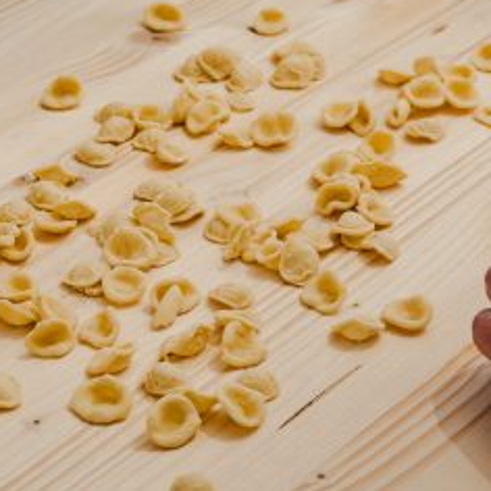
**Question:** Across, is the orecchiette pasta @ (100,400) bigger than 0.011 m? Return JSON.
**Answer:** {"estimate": true}

